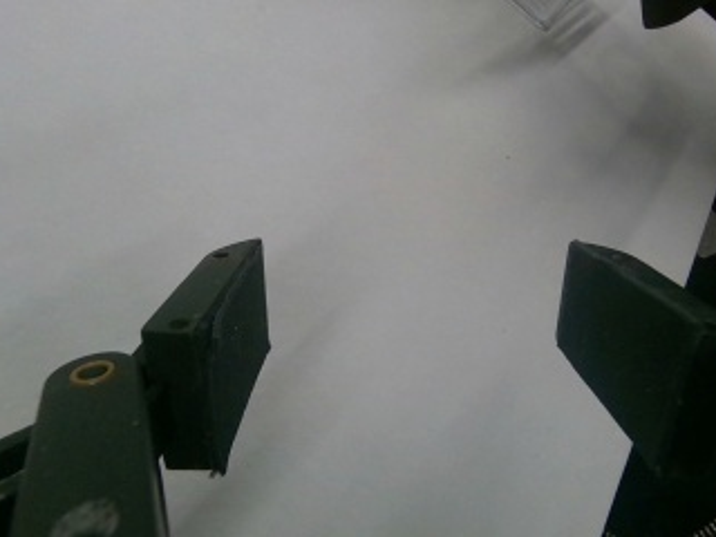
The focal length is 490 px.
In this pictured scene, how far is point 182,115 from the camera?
0.19m

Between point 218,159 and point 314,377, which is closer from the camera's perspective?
point 314,377

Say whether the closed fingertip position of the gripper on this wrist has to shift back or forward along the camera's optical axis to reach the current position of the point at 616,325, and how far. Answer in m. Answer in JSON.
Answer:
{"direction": "back", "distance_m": 0.025}

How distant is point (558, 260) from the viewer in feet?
0.74

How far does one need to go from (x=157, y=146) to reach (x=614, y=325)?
15.8 centimetres

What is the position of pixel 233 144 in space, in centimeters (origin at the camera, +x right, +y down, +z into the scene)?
(-4.8, -4.8, 18.8)

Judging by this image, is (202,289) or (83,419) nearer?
(83,419)

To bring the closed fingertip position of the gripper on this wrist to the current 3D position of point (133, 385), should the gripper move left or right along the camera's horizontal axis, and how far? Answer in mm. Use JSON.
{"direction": "left", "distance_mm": 42}

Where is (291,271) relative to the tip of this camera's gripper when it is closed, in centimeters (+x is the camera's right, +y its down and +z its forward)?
(-3.5, -0.1, 6.1)

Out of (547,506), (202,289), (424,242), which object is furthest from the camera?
(424,242)

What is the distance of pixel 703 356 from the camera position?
68 millimetres

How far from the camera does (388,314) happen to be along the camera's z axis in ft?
0.59

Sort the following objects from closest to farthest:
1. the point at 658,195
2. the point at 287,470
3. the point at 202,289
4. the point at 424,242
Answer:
the point at 202,289 → the point at 287,470 → the point at 424,242 → the point at 658,195

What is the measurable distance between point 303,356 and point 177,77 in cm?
12.2

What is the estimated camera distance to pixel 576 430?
0.19 m

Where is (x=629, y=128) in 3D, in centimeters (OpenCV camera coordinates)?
(17.2, -8.9, 30.4)

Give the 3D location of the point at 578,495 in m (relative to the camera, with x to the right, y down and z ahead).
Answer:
(0.080, 0.083, 0.175)

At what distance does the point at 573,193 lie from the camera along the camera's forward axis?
0.831 feet

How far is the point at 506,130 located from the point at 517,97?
3.3cm

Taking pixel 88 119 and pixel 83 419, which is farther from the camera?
pixel 88 119

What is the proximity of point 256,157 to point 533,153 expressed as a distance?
15.0 cm

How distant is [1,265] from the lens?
0.459ft

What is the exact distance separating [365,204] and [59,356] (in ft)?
0.39

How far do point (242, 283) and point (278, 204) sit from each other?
0.10 meters

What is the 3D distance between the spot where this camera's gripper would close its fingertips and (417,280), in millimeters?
81

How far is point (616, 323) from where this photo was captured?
0.09m

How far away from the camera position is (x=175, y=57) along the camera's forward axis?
198 millimetres
